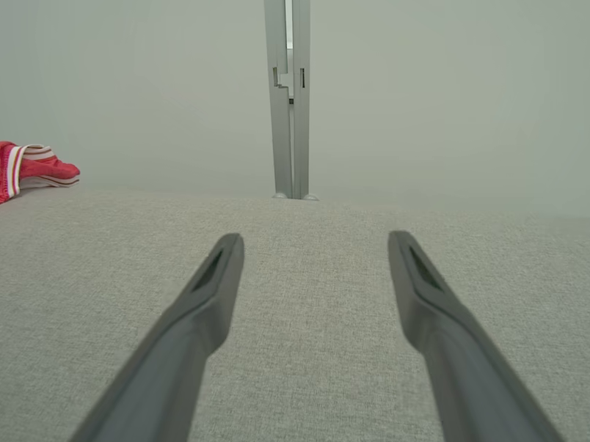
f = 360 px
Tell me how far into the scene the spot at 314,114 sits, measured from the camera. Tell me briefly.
Roughly 71.6 centimetres from the viewpoint.
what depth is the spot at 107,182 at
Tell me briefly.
87.5 centimetres from the camera.
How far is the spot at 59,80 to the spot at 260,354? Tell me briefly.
81.7 centimetres or so.
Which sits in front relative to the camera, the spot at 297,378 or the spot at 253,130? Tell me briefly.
That would be the spot at 297,378.
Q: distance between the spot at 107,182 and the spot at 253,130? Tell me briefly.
It comes to 39.7 centimetres.
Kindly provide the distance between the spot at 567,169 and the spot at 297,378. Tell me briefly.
Somewhere around 71.1 centimetres.
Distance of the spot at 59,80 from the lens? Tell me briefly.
77.7 centimetres or so.
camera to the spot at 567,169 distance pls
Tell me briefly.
About 67.3 centimetres from the camera.
